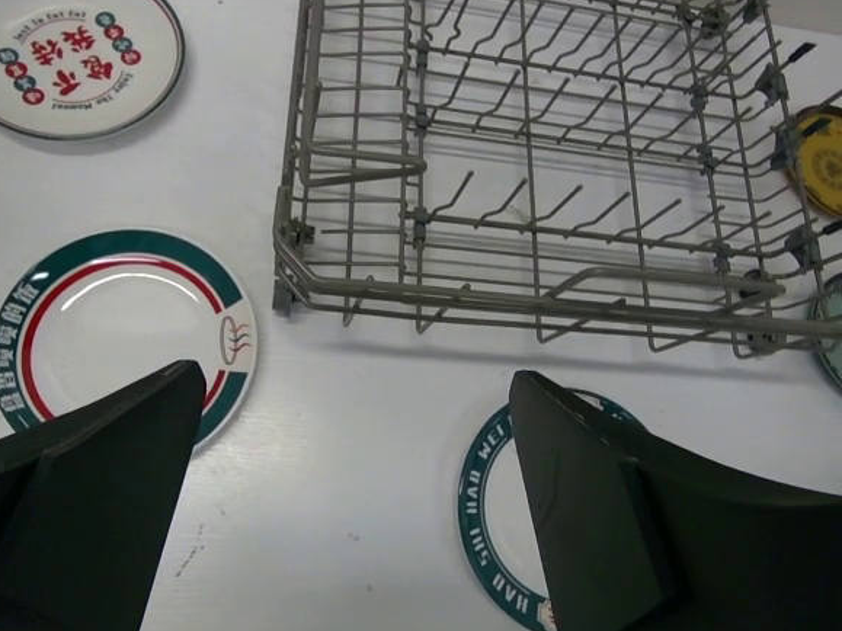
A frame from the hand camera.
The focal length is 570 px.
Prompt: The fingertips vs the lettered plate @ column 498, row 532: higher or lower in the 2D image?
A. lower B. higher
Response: B. higher

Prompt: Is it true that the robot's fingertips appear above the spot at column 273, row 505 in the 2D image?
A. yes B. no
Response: A. yes

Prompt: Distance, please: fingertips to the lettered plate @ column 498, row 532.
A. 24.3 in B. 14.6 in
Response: B. 14.6 in

